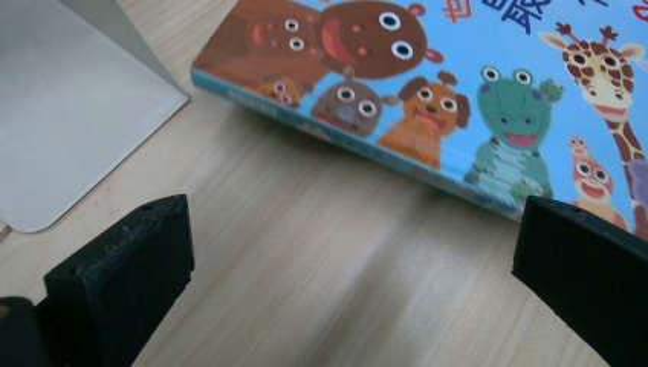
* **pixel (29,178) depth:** 5.3 in
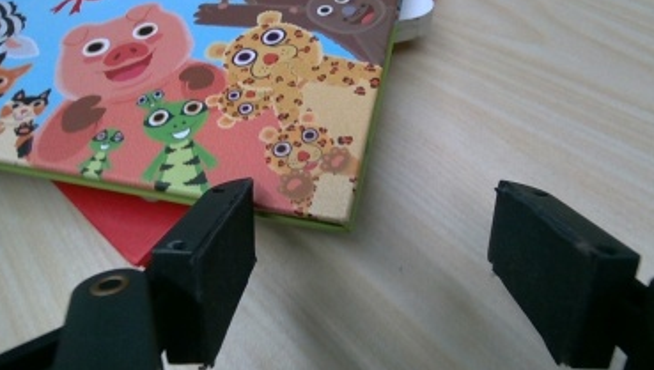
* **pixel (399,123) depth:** 6.0 in
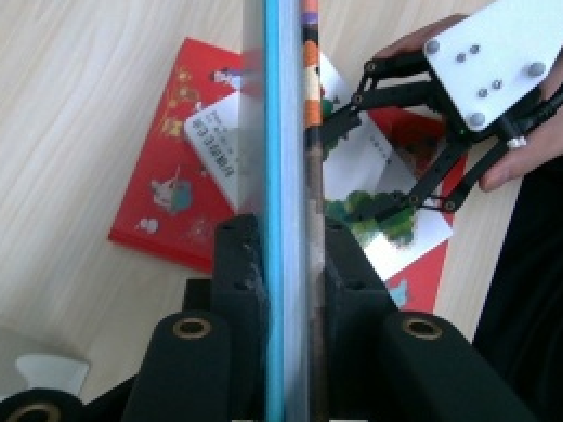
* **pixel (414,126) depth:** 15.5 in
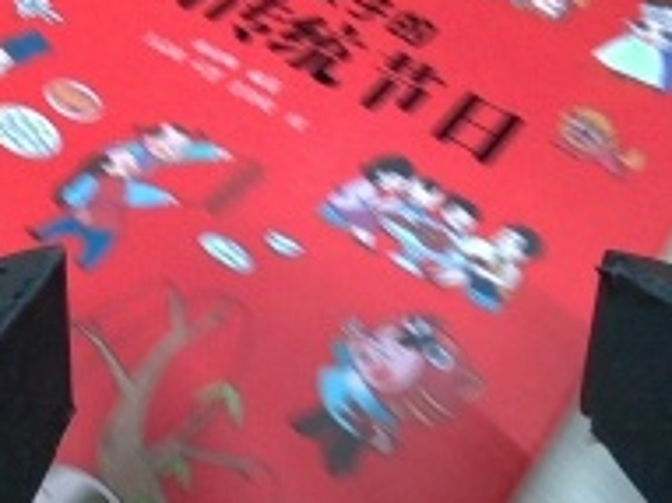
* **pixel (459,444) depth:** 4.6 in
